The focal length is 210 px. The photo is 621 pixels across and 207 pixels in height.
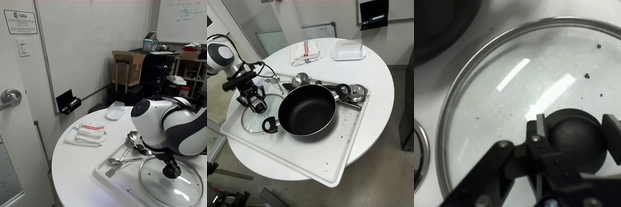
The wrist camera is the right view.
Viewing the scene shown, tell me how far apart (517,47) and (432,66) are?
97mm

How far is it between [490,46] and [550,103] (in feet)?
0.288

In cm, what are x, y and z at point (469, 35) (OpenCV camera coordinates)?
(-5.4, -7.8, 24.8)

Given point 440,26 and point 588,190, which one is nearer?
point 588,190

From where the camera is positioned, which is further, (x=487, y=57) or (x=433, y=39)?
(x=487, y=57)

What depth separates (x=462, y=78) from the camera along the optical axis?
0.223 meters

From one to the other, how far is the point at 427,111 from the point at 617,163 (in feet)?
0.630

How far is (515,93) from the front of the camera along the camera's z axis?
23.1 centimetres

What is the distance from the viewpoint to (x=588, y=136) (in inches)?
5.90

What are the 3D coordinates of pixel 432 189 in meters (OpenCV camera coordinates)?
(-0.084, 0.086, 0.219)

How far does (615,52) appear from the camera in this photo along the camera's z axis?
0.233 metres

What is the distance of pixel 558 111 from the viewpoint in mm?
168

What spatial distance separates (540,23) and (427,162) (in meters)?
0.184

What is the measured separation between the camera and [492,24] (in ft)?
0.815

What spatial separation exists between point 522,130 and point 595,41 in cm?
13.2

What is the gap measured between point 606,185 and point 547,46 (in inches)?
7.12

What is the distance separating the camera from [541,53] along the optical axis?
238 millimetres

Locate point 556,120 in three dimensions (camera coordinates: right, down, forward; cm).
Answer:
(2.9, 1.3, 15.8)

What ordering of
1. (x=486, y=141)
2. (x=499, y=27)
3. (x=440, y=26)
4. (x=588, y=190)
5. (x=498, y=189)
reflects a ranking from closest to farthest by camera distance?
(x=588, y=190) → (x=498, y=189) → (x=440, y=26) → (x=486, y=141) → (x=499, y=27)

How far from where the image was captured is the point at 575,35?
0.240m

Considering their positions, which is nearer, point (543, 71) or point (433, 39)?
point (433, 39)

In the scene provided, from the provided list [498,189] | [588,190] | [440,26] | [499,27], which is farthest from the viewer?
[499,27]

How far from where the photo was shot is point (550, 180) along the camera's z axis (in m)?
0.088
